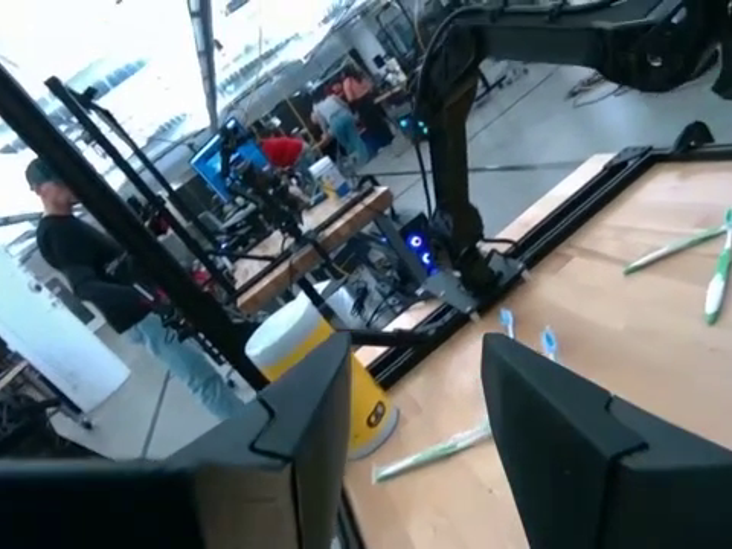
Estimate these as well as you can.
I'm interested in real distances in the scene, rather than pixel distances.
What distance separates the spot at 116,365 from the spot at 709,165? No need to be exact. Reply in plain English. -> As the crow flies, the spot at 116,365 to the spot at 709,165 is 6.0 m.
Depth of the spot at 382,55 minus depth of the spot at 709,165? No need to be exact. Reply in plain English. -> The depth of the spot at 382,55 exceeds that of the spot at 709,165 by 4.8 m.
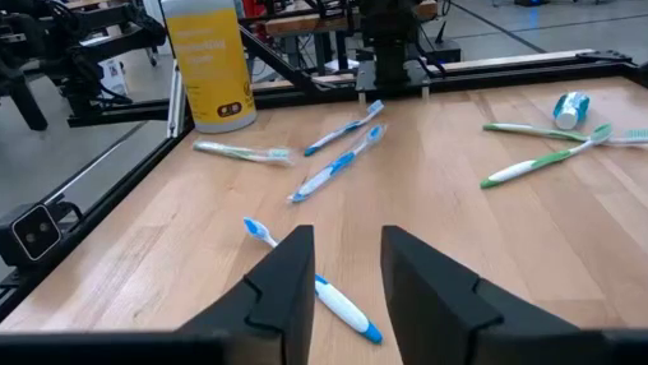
What distance separates the spot at 544,102 from the spot at 27,249? No need to be exact. Reply in plain English. -> As the crow flies, the spot at 544,102 to the spot at 27,249 is 0.7 m.
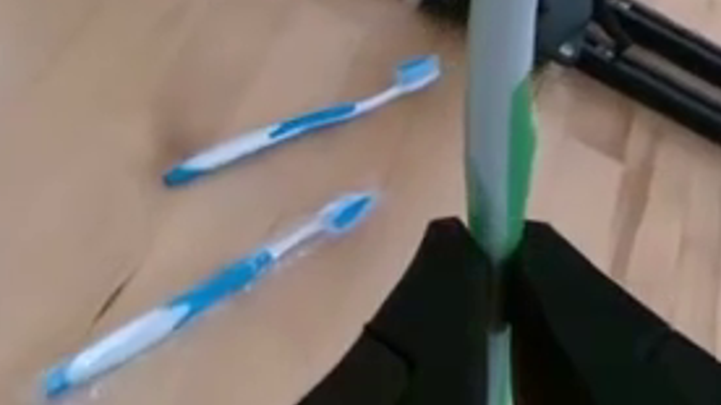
What distance separates the spot at 620,139 from the spot at 351,40? No need to be exact. Reply in plain English. -> As the crow flies, the spot at 620,139 to the spot at 351,40 is 0.2 m.
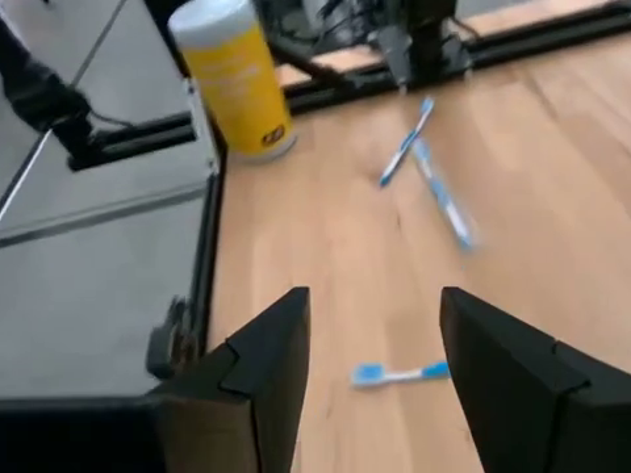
What distance separates the spot at 204,212 from the spot at 162,231? No need to be exact. Reply in plain English. -> As the crow flies, the spot at 204,212 to the spot at 162,231 is 1.5 m.
